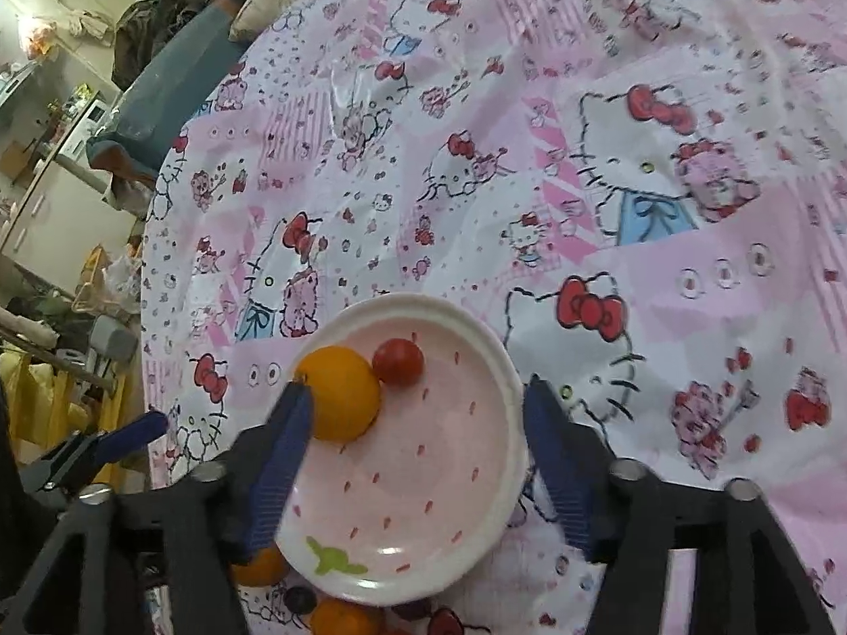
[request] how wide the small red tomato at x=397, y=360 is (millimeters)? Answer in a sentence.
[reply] Side to side, the width of the small red tomato at x=397, y=360 is about 33 millimeters.
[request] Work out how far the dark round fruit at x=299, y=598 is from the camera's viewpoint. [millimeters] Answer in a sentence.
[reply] The dark round fruit at x=299, y=598 appears at a camera distance of 222 millimeters.
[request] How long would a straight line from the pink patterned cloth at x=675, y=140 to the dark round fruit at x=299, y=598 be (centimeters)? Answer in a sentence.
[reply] The direct distance between the pink patterned cloth at x=675, y=140 and the dark round fruit at x=299, y=598 works out to 40.3 centimeters.
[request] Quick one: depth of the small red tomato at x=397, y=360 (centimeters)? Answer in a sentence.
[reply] The z-distance from the camera to the small red tomato at x=397, y=360 is 25.7 centimeters.
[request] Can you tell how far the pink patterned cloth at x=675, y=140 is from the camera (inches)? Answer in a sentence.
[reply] The range from the camera to the pink patterned cloth at x=675, y=140 is 8.9 inches.
